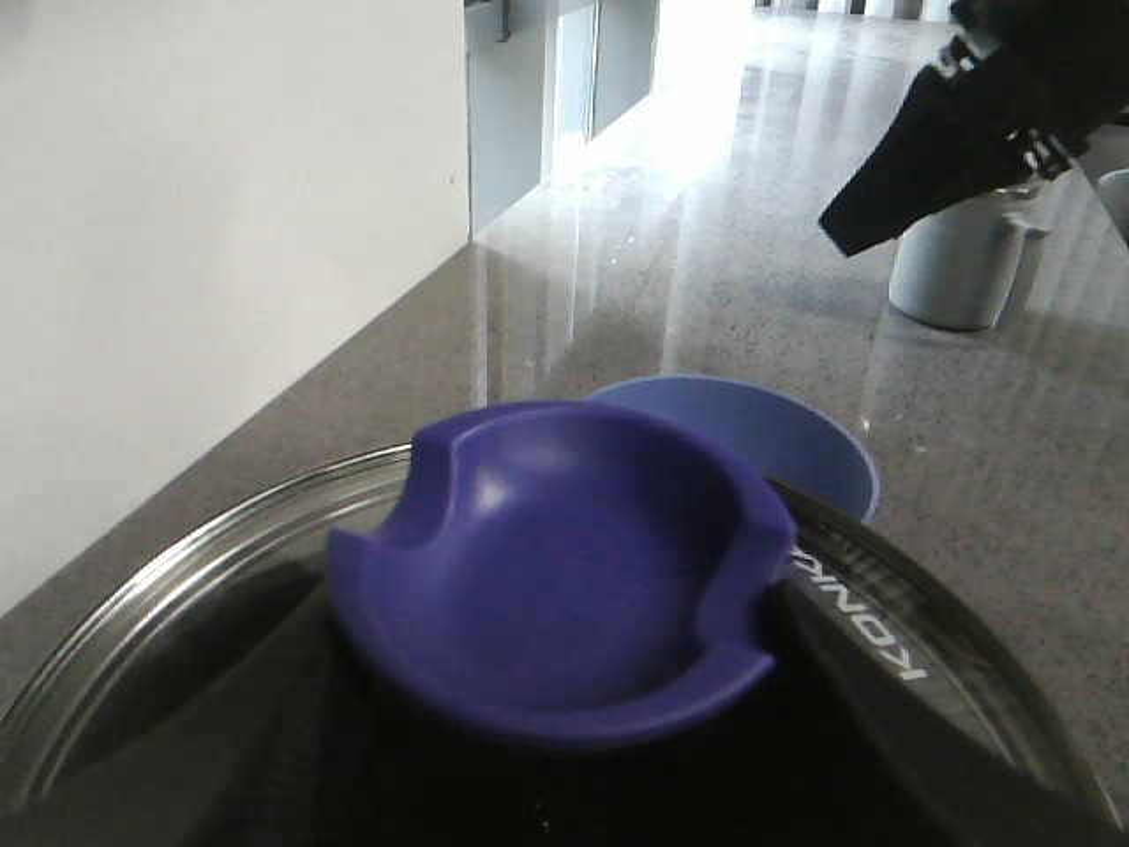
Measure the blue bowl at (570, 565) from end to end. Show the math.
Actual span: about 5.5 cm
Opposite edges: (332, 533), (755, 608)
Span in pixels = sqrt((755 - 332)^2 + (608 - 533)^2) = 430 px
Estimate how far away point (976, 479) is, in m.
0.506
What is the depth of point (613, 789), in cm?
12.1
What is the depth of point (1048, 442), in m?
0.544
